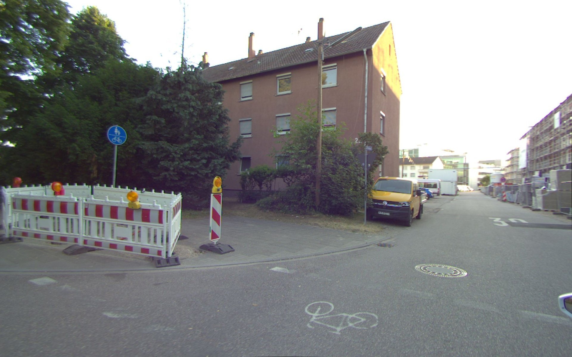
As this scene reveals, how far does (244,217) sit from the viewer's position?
12.3 m

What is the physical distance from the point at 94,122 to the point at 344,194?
1054 cm

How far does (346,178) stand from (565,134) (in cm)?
4410

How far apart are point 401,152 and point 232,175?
3490 cm

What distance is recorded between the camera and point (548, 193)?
2118cm

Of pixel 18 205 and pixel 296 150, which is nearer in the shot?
pixel 18 205

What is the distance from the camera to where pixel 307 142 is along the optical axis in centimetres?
1346

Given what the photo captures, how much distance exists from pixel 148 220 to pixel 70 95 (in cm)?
1006

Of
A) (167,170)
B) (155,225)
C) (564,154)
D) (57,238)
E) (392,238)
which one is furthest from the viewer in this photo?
(564,154)

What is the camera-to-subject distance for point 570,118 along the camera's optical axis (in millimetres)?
34358

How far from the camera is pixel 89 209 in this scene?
19.9 feet

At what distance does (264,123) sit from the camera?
21540mm

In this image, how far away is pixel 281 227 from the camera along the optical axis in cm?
1035

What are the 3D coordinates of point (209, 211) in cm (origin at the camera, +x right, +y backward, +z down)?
(-177, -663, 66)

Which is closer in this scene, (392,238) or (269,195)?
(392,238)

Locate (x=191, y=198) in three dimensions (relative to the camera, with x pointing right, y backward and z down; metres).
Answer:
(-4.09, -12.37, 0.71)

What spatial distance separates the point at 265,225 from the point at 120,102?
7.93 meters

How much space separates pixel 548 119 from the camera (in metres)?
48.4

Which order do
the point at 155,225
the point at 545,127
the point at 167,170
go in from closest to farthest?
the point at 155,225
the point at 167,170
the point at 545,127

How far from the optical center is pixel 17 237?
6646 mm

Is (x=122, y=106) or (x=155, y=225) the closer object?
(x=155, y=225)

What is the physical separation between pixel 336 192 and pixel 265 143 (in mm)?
9856

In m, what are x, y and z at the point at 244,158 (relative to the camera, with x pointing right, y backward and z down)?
(-3.60, -24.08, -1.78)
